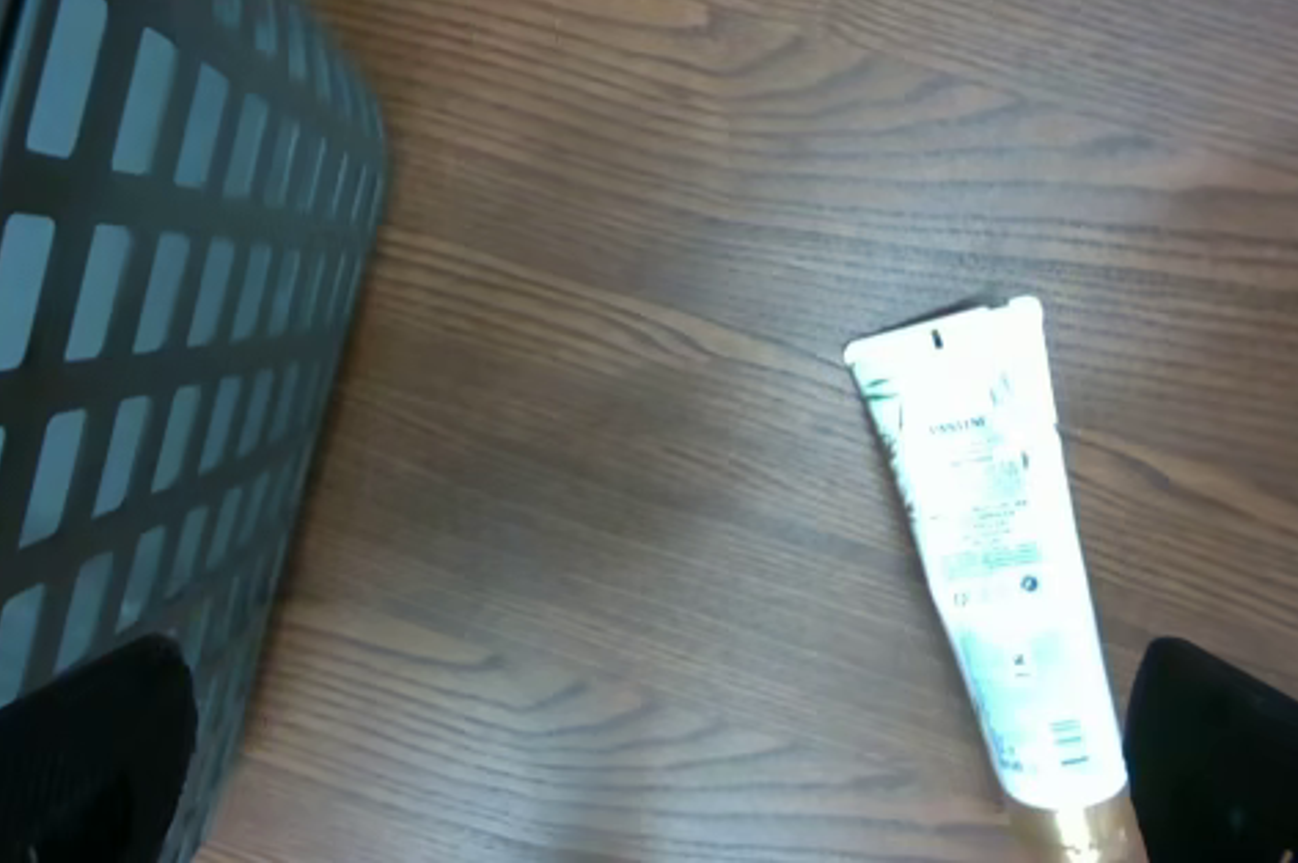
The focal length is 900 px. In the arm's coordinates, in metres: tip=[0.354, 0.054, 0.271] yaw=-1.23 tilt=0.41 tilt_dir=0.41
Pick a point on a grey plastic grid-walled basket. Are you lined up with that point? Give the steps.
Grey plastic grid-walled basket: pixel (119, 377)
Where the gripper would land: (662, 422)
Error right in the picture ≈ -0.108 m
Error up in the picture ≈ 0.027 m
Picture right, in the arm's axes = (cos(yaw), sin(yaw)) = (cos(-1.23), sin(-1.23)) = (0.334, -0.942)
Picture up, in the arm's axes = (-sin(yaw), cos(yaw)) = (0.942, 0.334)
Move = error right × picture right + error up × picture up = -0.108 × (0.334, -0.942) + 0.027 × (0.942, 0.334) = (-0.011, 0.111) m
Target = tip + move = (0.354, 0.054) + (-0.011, 0.111) = (0.343, 0.165) m
Length of the move = √((-0.011)² + 0.111²) = 0.112 m
Lined up (within 0.02 m)? 0.112 ≥ 0.02, so no
